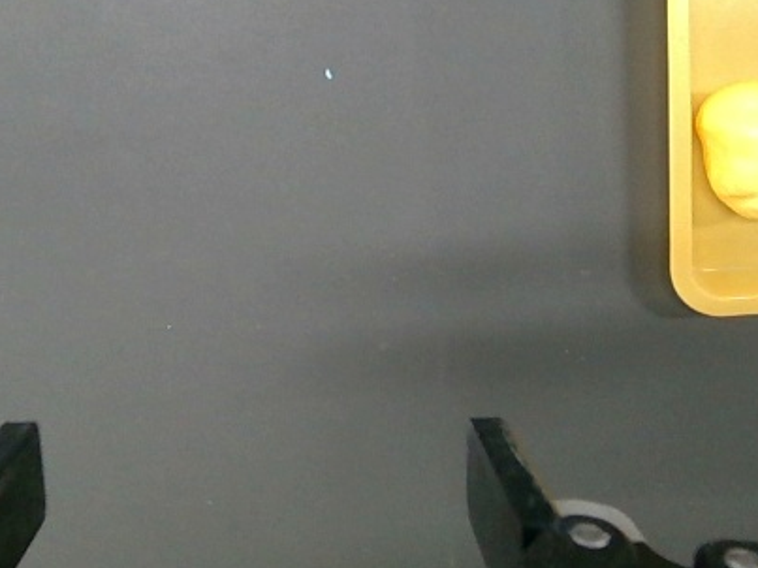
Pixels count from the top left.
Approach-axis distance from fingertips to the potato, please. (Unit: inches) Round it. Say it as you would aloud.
Twelve inches.
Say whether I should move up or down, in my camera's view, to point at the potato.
Up.
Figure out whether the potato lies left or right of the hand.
Right.
